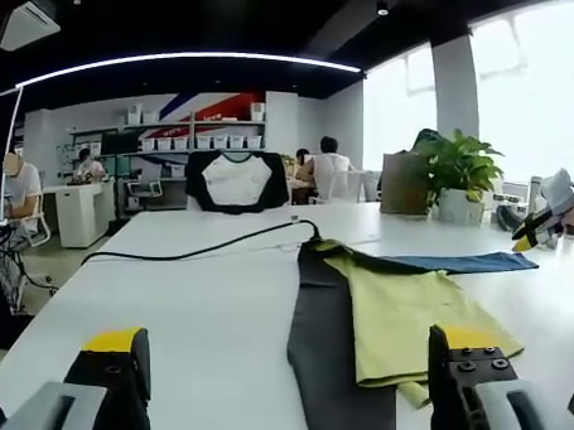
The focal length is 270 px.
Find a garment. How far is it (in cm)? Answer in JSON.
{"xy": [230, 184], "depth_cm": 118.5}
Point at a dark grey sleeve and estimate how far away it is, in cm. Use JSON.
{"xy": [351, 418], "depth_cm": 15.7}
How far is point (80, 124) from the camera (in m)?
4.074
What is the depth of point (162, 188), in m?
4.545
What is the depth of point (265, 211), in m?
1.084
